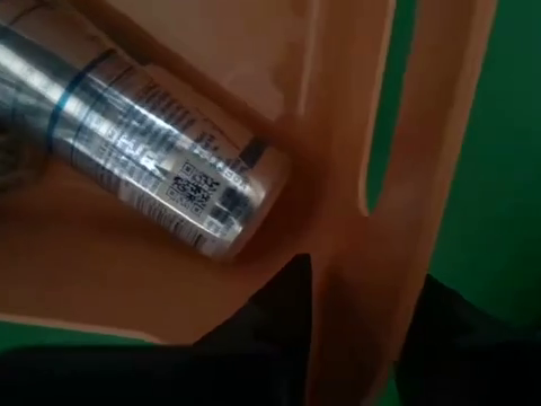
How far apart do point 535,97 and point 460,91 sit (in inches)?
5.07

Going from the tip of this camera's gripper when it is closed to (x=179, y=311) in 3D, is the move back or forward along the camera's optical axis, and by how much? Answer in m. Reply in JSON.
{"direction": "forward", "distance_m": 0.025}

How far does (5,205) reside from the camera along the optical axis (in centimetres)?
17.6

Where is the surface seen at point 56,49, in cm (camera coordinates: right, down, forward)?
(-7.1, -5.2, 12.8)

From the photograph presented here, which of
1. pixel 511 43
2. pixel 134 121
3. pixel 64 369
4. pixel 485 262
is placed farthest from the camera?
pixel 485 262

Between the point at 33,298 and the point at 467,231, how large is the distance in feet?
0.620

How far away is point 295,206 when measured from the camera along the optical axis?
17.2 cm

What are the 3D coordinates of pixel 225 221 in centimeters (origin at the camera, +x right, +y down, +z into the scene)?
(-1.6, 0.7, 13.7)

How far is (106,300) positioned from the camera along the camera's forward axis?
135 millimetres

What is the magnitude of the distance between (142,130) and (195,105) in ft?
0.072

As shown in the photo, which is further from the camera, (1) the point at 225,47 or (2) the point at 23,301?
(1) the point at 225,47

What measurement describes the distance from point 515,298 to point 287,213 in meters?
0.132

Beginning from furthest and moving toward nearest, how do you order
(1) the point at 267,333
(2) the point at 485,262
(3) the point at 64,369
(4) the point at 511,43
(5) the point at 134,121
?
(2) the point at 485,262 > (4) the point at 511,43 > (5) the point at 134,121 > (1) the point at 267,333 > (3) the point at 64,369

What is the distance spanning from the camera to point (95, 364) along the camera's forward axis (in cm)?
3.7

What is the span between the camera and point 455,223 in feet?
0.585

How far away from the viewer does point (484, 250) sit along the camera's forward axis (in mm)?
180

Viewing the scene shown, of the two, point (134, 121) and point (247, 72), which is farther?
point (247, 72)

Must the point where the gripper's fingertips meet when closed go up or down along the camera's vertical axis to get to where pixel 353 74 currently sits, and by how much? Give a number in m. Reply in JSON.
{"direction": "up", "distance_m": 0.071}

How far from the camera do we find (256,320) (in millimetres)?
66

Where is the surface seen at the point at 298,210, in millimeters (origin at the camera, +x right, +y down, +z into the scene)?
(13, 3, 171)

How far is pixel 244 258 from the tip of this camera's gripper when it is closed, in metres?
0.063

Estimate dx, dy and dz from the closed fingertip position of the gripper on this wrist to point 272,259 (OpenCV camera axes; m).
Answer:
(-0.018, 0.006, 0.055)

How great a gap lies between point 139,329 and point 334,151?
0.102 meters

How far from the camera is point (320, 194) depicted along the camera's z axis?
0.545 ft

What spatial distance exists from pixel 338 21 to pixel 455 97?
10.1 centimetres

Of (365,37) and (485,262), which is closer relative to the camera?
(365,37)

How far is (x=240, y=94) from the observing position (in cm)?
16.6
